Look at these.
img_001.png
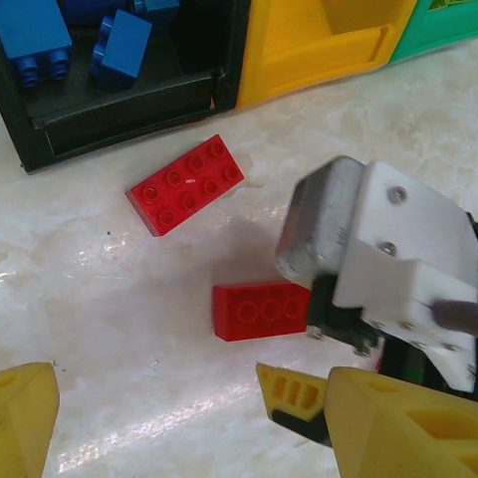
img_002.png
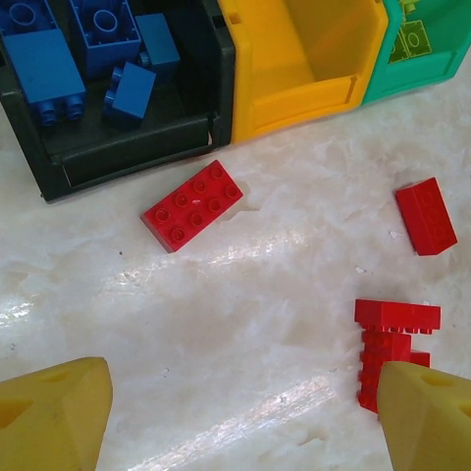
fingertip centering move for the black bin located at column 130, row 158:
Left: 2.6 inches; up: 0.6 inches.
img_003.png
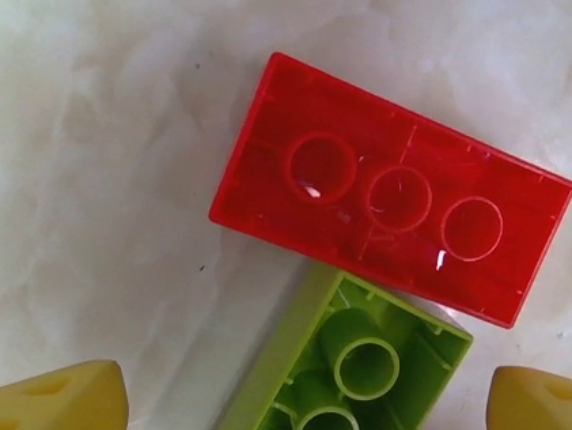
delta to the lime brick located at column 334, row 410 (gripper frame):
Right: 0.2 inches; down: 0.5 inches; forward: 0.3 inches.
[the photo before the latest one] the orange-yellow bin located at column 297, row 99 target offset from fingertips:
Right: 1.4 inches; up: 1.6 inches; forward: 8.5 inches.
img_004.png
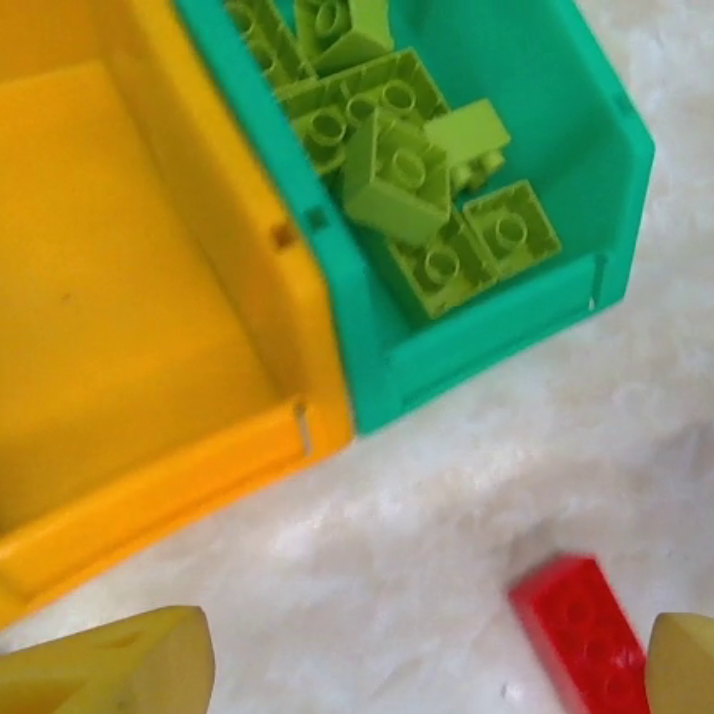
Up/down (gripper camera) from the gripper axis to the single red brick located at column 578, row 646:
Down.
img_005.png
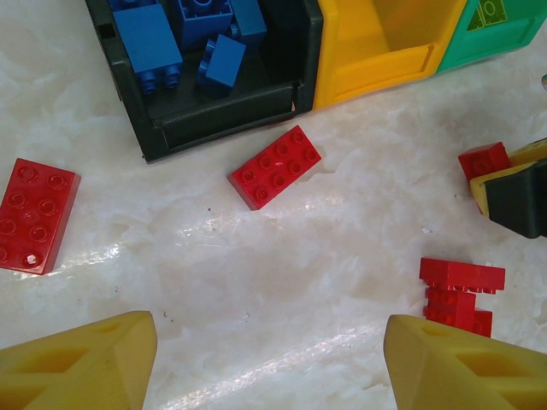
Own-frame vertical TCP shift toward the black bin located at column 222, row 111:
Up.
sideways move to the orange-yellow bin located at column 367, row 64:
Right: 2.7 inches.
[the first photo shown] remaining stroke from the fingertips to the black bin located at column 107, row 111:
5.0 inches.
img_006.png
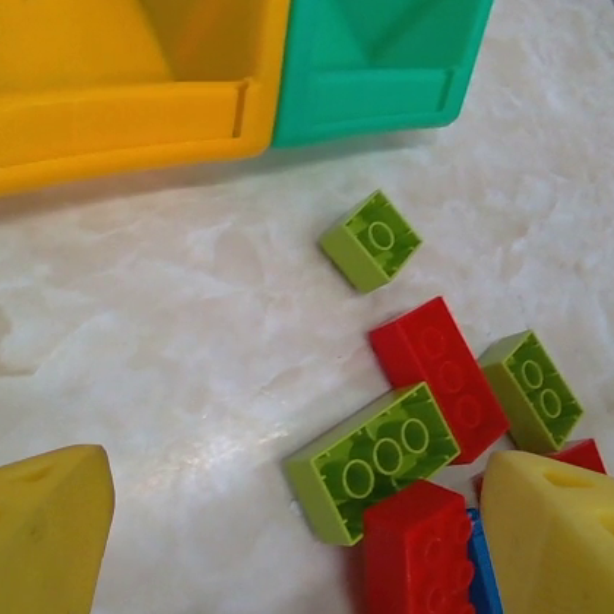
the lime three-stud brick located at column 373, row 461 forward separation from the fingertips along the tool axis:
3.4 inches.
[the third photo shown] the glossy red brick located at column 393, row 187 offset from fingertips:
Right: 0.6 inches; up: 1.2 inches; forward: 0.8 inches.
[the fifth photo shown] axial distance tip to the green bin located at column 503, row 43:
10.5 inches.
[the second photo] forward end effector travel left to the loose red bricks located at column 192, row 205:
6.7 inches.
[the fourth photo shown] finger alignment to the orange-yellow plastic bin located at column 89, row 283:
Left: 4.6 inches; up: 0.4 inches.
